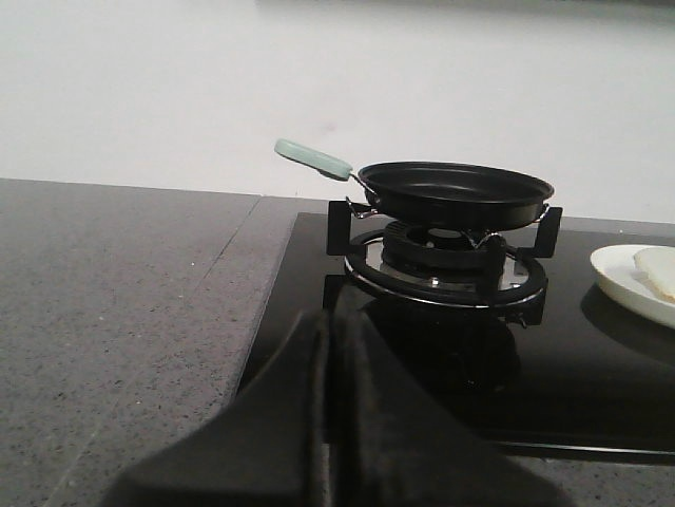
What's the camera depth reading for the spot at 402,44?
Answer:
677 mm
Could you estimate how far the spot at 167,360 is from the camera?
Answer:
310 mm
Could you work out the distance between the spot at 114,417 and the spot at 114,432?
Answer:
12 mm
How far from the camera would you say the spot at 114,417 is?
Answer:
258 mm
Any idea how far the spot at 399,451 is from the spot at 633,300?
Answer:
391 mm
